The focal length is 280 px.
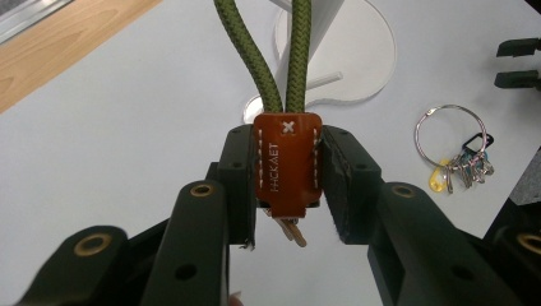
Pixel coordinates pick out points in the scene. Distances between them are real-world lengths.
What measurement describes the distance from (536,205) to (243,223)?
2.254 ft

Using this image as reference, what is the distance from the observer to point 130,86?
313 mm

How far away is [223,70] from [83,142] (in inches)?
6.84

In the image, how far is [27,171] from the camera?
0.276 metres

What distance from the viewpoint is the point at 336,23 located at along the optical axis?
14.57 inches

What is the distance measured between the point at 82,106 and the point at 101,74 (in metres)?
0.042

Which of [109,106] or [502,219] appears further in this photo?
[502,219]

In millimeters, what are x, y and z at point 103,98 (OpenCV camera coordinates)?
(-183, -60, 305)

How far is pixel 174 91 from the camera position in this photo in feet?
1.052

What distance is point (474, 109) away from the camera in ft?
1.288

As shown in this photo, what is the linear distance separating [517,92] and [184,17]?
0.490m

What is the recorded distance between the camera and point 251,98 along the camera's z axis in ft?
1.064

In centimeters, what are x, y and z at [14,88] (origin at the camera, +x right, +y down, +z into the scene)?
(-28.8, -7.3, 31.1)

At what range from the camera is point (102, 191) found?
28.5cm

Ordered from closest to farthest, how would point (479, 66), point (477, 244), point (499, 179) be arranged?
point (477, 244) < point (499, 179) < point (479, 66)

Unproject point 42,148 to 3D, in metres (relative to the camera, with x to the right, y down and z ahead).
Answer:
(-0.234, -0.004, 0.283)

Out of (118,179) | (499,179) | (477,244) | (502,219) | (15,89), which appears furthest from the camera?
(502,219)

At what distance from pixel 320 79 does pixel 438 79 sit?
24.8cm

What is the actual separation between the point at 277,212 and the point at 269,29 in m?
0.316

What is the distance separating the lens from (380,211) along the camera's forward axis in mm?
74

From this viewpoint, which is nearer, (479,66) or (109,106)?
(109,106)

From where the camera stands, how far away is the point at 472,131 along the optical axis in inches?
15.11

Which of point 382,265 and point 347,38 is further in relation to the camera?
point 347,38
